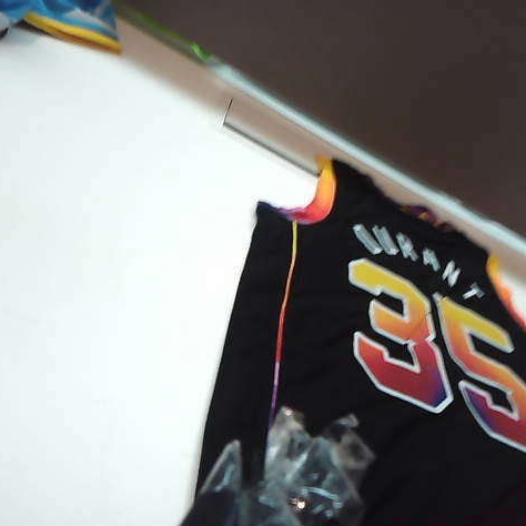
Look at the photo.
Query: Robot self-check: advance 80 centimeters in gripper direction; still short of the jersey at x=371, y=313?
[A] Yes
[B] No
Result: B
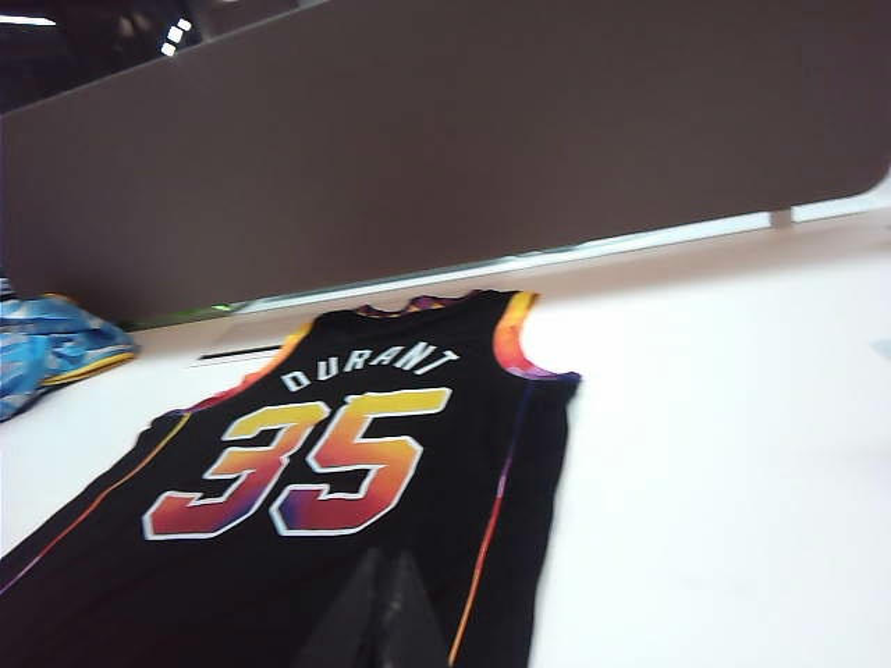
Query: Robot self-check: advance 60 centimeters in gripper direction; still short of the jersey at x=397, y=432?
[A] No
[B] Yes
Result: A
